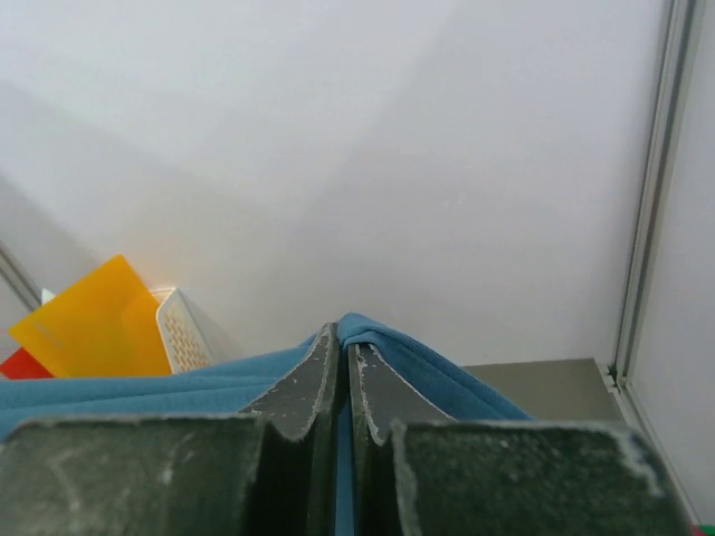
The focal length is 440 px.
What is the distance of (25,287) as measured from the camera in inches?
36.52

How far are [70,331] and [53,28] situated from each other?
18.68 inches

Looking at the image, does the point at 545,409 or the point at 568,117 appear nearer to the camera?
the point at 568,117

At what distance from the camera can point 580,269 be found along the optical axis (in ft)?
2.495

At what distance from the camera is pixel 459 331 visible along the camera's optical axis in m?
0.871

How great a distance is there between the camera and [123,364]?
0.803 m

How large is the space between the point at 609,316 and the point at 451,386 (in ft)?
2.544

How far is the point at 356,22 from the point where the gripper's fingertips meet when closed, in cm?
56.2

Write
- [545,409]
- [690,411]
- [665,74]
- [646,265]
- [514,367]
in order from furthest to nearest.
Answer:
1. [514,367]
2. [545,409]
3. [646,265]
4. [690,411]
5. [665,74]

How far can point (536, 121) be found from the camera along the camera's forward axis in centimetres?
63.0

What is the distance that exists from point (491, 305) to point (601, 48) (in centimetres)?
44.7

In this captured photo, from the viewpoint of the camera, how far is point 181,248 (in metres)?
0.839

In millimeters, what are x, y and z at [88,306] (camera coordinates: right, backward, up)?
(-488, -787, -63)

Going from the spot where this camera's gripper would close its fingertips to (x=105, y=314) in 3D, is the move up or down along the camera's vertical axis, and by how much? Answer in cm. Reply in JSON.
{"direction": "down", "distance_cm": 5.9}

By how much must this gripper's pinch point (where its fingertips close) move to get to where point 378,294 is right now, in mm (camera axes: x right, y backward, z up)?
(44, -696, -23)

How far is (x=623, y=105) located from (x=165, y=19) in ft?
2.142

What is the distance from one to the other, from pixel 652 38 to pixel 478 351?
58.8 centimetres

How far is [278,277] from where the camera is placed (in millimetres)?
851

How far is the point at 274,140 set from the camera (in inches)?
27.29

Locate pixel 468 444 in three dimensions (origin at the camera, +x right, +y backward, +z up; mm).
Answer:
(8, -32, -13)

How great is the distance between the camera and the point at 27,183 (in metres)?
0.795

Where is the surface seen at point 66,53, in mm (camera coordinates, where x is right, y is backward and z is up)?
(-438, -652, 330)

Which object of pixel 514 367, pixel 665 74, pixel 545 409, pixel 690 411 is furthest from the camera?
pixel 514 367

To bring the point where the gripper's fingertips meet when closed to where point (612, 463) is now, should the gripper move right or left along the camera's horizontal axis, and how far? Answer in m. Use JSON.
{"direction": "right", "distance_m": 0.022}

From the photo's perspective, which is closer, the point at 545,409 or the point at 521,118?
the point at 521,118

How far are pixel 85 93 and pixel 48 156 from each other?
0.512 ft

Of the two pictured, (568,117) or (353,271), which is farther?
(353,271)
